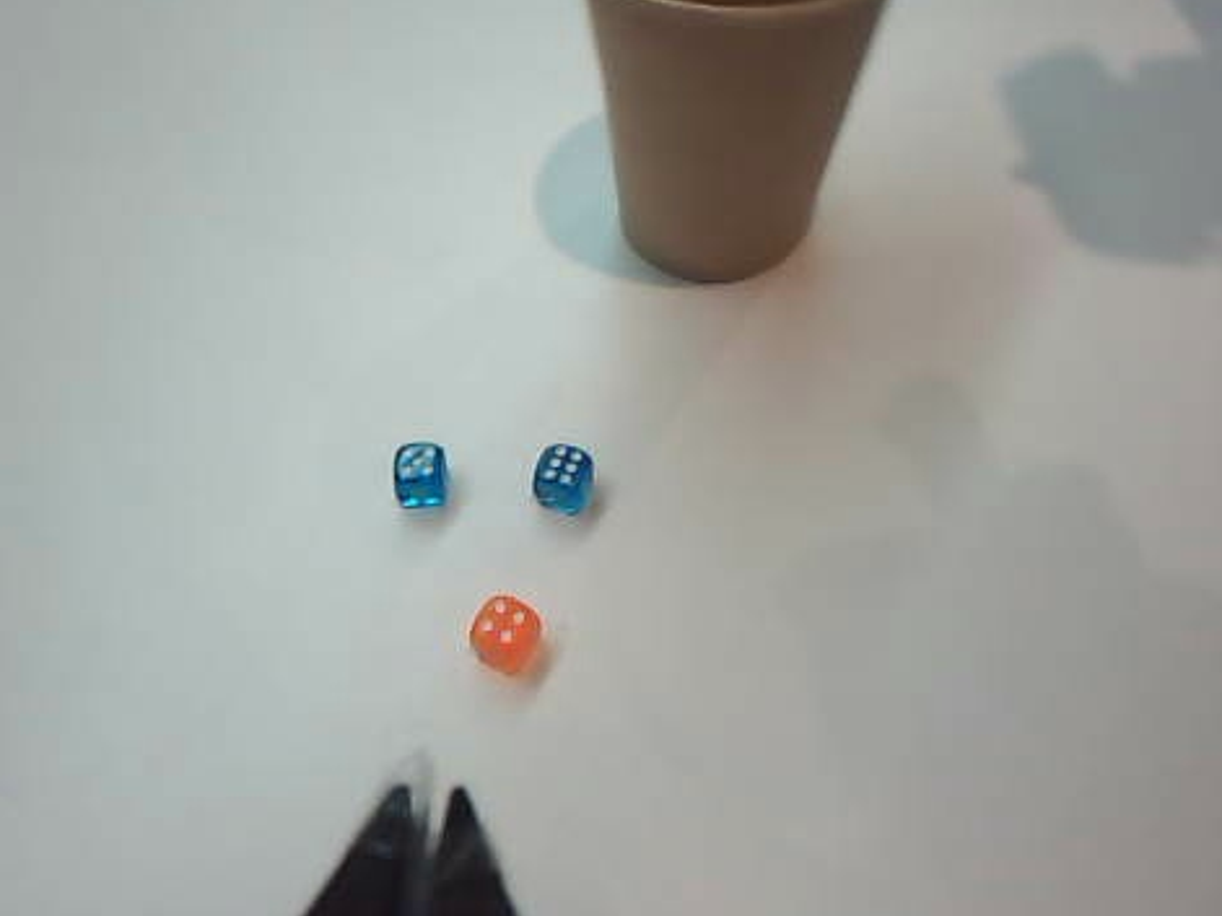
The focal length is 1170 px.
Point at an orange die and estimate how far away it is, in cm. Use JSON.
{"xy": [509, 637], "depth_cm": 24.7}
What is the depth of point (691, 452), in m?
0.29
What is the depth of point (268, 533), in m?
0.28
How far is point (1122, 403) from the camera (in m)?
0.29
